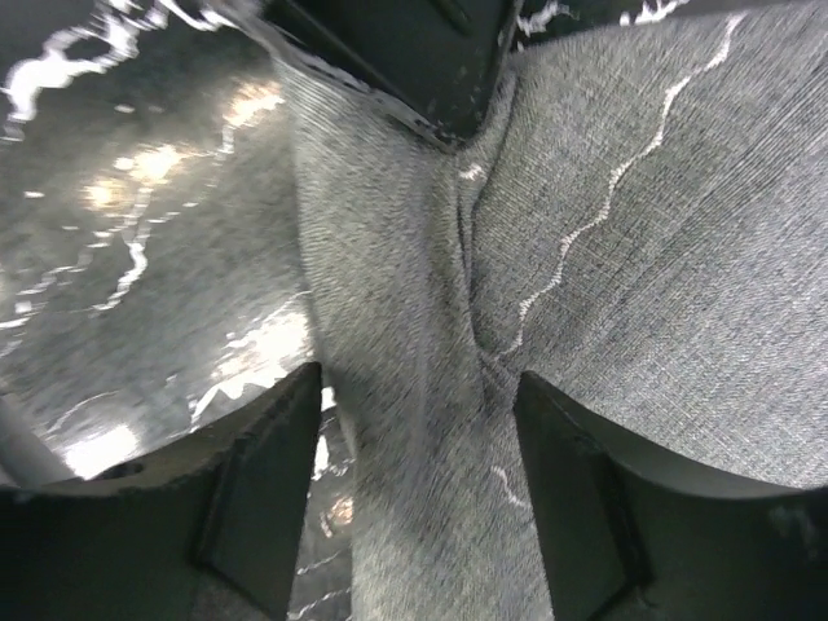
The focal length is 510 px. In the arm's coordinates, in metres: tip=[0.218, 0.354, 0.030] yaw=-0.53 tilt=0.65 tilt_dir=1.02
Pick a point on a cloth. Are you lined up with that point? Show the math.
Cloth: at (622, 245)
Going straight down, the gripper lands at: (413, 377)
Offset right in the image ≈ 0.064 m
Offset up in the image ≈ 0.039 m
Image right, in the arm's axes = (cos(yaw), sin(yaw)) = (cos(-0.53), sin(-0.53)) = (0.863, -0.506)
Image up, in the arm's axes = (-sin(yaw), cos(yaw)) = (0.506, 0.863)
Move = offset right * image right + offset up * image up = 0.064 * (0.863, -0.506) + 0.039 * (0.506, 0.863) = (0.075, 0.001) m
New position = tip + move = (0.218, 0.354) + (0.075, 0.001) = (0.293, 0.355) m
Length of the move = sqrt(0.075^2 + 0.001^2) = 0.075 m
Lined up (within 0.02 m)? 0.075 >= 0.02, so no
